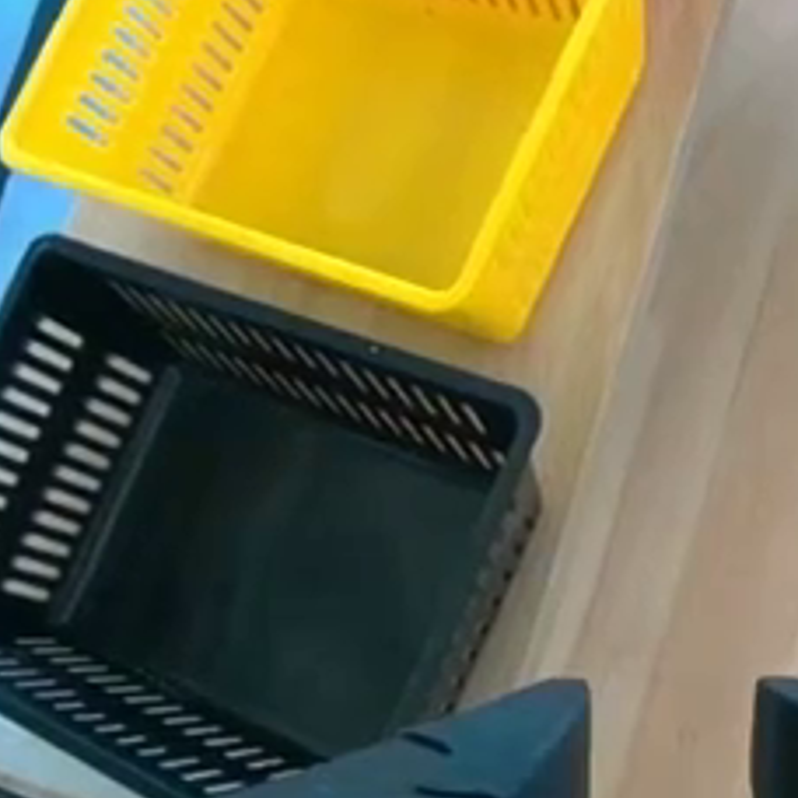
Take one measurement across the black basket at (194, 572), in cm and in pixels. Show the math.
Physical size ≈ 11.7 cm
Edge pixels: (102, 770), (310, 323)
Size in pixels = √((310 - 102)² + (770 - 323)²) = 493 px
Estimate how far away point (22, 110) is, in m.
0.30
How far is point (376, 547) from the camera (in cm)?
31.1
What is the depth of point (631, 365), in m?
0.46
